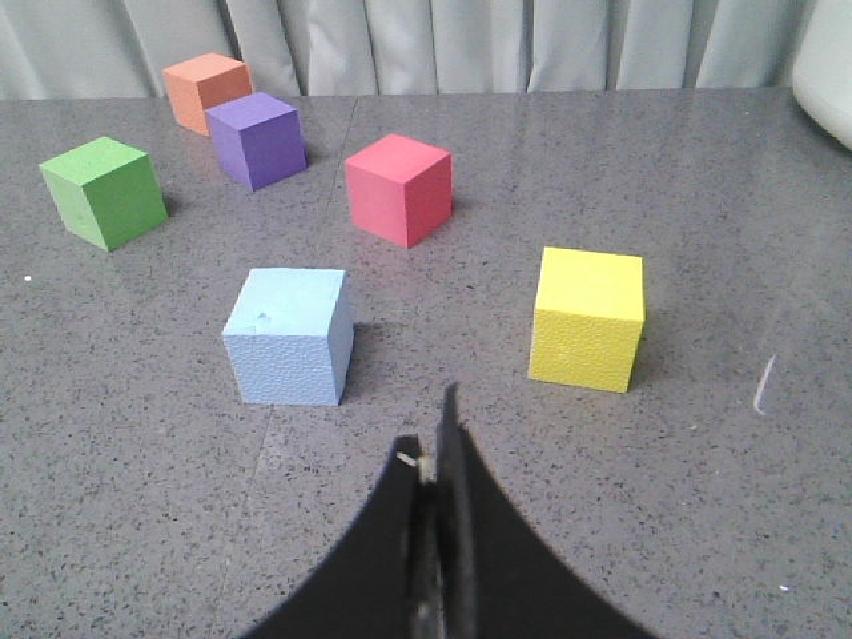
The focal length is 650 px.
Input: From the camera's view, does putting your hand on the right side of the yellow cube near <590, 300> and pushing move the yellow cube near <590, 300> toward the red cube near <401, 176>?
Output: yes
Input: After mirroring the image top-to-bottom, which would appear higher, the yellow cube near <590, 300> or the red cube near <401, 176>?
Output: the yellow cube
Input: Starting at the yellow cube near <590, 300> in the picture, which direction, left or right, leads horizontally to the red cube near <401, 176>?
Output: left
